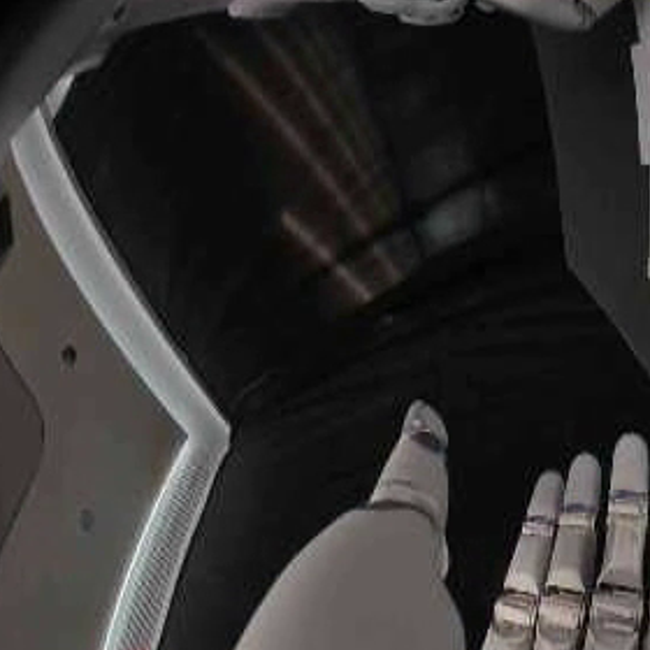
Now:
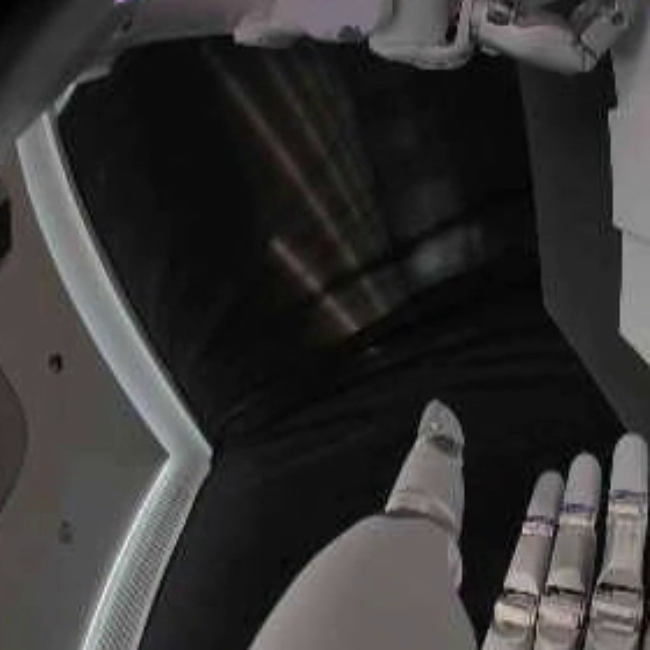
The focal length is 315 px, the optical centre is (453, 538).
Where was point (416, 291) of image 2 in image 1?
[431, 256]
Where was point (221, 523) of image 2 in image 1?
[241, 500]
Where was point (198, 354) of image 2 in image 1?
[212, 334]
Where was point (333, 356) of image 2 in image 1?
[348, 327]
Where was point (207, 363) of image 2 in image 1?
[222, 342]
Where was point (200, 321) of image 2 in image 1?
[213, 301]
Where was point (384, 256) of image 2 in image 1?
[396, 222]
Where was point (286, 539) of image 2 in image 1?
[307, 512]
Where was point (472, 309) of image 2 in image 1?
[489, 273]
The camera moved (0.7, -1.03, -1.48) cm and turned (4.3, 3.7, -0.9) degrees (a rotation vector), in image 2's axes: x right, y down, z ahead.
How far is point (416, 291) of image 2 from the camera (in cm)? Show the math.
Same point in image 1: (431, 256)
Lens distortion: too large to triangulate
Estimated depth ≈ 119.5 cm
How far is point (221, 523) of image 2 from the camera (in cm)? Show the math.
Same point in image 1: (241, 500)
Lens distortion: too large to triangulate
Estimated depth ≈ 127.6 cm
